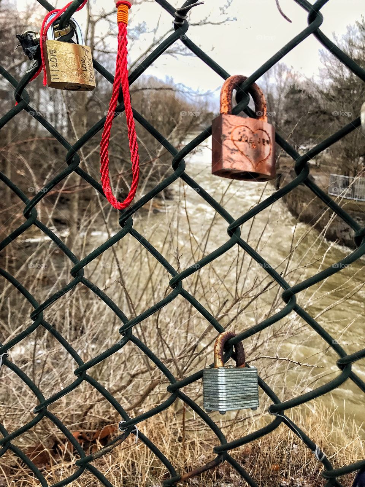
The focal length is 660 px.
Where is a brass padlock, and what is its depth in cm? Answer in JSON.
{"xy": [243, 138], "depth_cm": 43.0}
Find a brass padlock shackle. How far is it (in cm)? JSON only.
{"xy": [250, 90], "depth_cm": 43.4}
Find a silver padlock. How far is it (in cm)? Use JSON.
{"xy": [229, 381], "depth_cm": 45.7}
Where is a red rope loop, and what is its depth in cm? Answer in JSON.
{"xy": [129, 120], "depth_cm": 44.9}
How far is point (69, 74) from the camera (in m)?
0.469
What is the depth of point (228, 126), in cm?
42.8
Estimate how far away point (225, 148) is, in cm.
42.6
